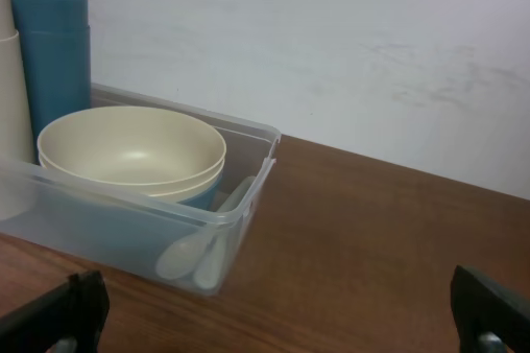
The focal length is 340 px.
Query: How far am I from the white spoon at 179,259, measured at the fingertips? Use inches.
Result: 7.7 in away.
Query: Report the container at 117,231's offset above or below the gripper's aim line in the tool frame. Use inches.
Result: It's 3.5 in down.
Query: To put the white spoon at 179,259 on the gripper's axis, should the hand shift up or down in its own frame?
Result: Move down.
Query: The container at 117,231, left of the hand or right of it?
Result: Left, as far as I can tell.
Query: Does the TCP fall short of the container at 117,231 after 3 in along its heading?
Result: yes
